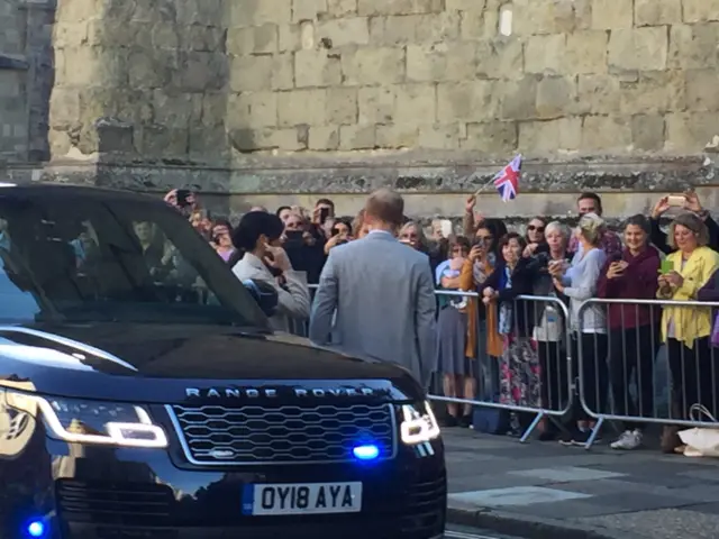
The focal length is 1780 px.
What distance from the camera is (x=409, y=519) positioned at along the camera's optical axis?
6.93 meters

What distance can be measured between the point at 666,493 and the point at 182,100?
10889 millimetres

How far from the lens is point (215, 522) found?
6.48 m

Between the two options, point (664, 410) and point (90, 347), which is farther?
point (664, 410)

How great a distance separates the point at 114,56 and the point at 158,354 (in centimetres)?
1377

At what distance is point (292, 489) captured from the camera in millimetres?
6613

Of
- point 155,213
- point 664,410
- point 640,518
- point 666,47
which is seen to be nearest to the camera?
point 155,213

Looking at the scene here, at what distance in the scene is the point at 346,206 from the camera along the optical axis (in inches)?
763

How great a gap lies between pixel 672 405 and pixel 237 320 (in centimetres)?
581

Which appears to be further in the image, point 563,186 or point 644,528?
point 563,186

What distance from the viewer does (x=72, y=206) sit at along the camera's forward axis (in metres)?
8.12

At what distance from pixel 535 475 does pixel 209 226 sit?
5.60 metres

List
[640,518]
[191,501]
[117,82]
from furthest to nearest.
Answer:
[117,82] → [640,518] → [191,501]

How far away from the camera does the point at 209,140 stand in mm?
20828

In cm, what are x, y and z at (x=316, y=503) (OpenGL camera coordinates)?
(-16, -88, -665)

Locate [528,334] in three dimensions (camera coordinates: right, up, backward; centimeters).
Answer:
(132, -50, -1390)

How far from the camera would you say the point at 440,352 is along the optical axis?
14.7 meters

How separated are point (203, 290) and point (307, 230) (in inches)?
316

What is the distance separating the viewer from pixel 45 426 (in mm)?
6477

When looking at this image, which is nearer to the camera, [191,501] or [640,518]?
[191,501]

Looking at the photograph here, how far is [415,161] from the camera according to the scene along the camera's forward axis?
18.8 meters

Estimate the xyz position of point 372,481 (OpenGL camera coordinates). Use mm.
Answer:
(49, -811, -6812)

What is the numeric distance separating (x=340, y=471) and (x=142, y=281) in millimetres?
1660
